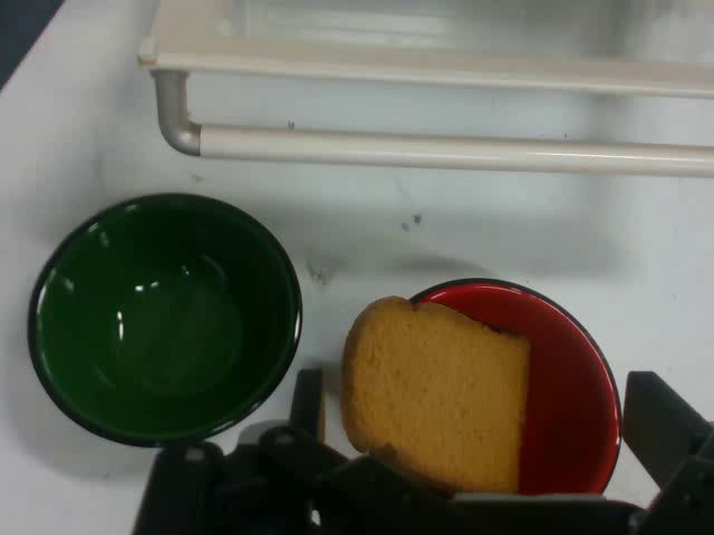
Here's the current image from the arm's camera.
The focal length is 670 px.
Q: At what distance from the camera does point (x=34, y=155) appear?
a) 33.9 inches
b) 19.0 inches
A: b
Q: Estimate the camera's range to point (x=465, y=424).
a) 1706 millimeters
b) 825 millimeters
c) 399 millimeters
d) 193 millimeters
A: c
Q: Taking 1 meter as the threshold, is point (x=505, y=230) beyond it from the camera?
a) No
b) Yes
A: a
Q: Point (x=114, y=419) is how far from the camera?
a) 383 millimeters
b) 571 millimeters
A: a
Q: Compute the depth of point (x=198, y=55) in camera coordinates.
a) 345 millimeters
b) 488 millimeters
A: a
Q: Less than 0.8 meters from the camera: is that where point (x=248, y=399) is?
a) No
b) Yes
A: b
